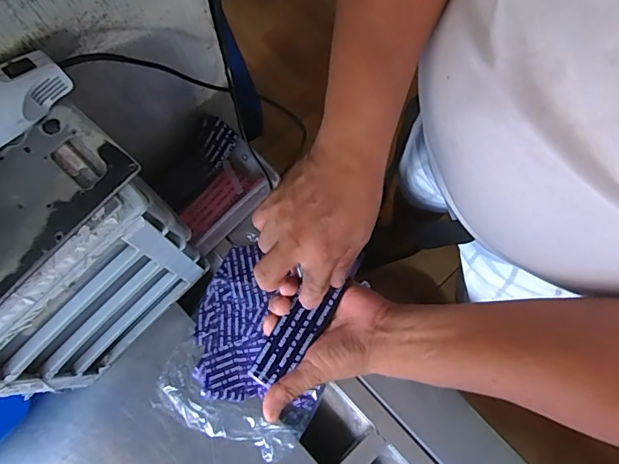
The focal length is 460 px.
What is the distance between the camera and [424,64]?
346mm

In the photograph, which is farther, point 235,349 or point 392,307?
point 235,349

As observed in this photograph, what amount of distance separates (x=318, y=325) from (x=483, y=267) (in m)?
0.290

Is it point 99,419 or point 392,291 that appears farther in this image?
point 392,291

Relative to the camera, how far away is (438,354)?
1.169ft

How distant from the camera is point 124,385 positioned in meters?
0.584

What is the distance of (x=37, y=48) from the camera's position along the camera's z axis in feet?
1.221

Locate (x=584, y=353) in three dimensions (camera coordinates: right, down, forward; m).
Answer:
(0.178, 0.078, 0.300)

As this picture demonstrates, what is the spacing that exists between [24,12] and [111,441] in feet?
1.583

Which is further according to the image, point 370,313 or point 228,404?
point 228,404

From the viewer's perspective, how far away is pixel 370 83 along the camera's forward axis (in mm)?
329

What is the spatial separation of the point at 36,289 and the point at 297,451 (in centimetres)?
36.6

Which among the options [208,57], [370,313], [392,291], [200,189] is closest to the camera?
[370,313]

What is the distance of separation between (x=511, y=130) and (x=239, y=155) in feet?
1.286

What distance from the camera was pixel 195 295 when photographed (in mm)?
609

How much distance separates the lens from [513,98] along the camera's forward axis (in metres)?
0.266

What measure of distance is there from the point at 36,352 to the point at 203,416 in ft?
0.722

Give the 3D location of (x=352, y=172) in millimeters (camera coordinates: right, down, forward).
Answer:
(33, -46, 355)

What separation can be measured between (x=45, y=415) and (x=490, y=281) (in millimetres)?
600

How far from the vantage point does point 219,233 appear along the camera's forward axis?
0.606 meters

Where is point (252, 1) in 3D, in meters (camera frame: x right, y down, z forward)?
(-0.195, -0.788, 1.563)

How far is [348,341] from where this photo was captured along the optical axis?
1.286 ft

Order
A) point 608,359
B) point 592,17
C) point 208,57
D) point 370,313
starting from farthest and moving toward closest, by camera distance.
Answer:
point 208,57
point 370,313
point 608,359
point 592,17
